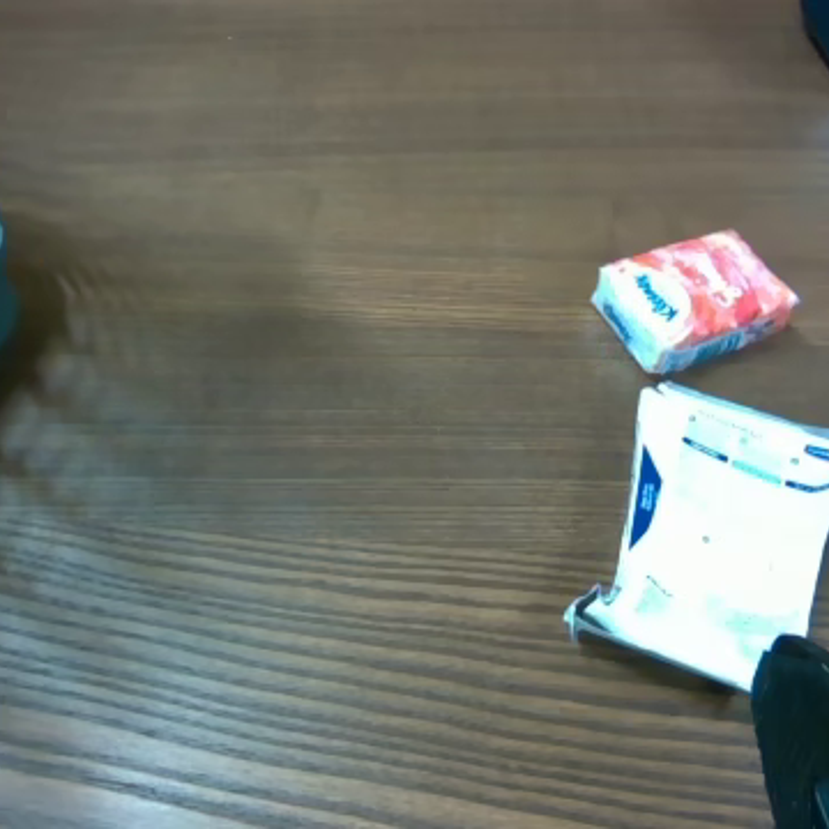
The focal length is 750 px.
Trimming the picture strip by strip from its top, does the white pouch survive longer than the red packet at (696,302)?
(A) yes
(B) no

A

To spot the white pouch near the beginning of an edge-to-edge sweep of the photo, should the sweep begin at the right or left edge?
(A) right
(B) left

A

With y measured downward from the top of the image, whose center has the higher y number, the white pouch or the red packet at (696,302)?
(A) the white pouch
(B) the red packet

A

Cropping away the half of the image with the white pouch, which half would be kept, left or right?
(A) left
(B) right

A

After a vertical flip of this frame, where would the red packet at (696,302) appear: right or left?
(A) left
(B) right

B

